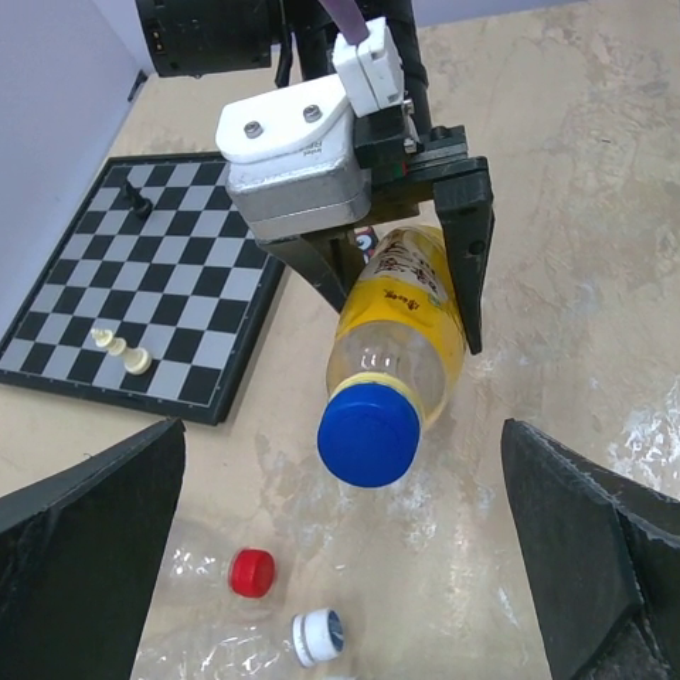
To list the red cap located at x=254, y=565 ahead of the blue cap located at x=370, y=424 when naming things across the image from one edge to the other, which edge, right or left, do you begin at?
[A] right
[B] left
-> [B]
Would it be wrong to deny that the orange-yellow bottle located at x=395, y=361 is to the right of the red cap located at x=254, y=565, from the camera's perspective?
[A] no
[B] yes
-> [B]
